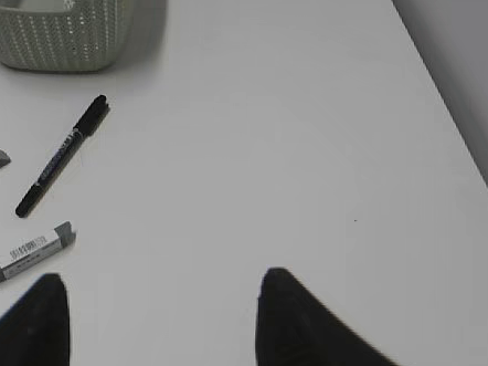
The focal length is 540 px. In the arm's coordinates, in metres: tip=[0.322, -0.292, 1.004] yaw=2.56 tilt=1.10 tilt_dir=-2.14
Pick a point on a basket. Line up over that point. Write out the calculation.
Basket: at (53, 32)
Spot straight below the gripper: below the image
Error right in the image: about -0.092 m
Error up in the image: about 0.345 m
Image right, in the arm's axes = (cos(yaw), sin(yaw)) = (cos(2.56), sin(2.56)) = (-0.836, 0.549)
Image up, in the arm's axes = (-sin(yaw), cos(yaw)) = (-0.549, -0.836)
Move = error right * image right + error up * image up = -0.092 * (-0.836, 0.549) + 0.345 * (-0.549, -0.836) = (-0.112, -0.339) m
New position = tip + move = (0.322, -0.292) + (-0.112, -0.339) = (0.210, -0.631) m
Length of the move = sqrt((-0.112)^2 + (-0.339)^2) = 0.357 m
Lined up before moving (within 0.02 m)? 0.357 >= 0.02, so no
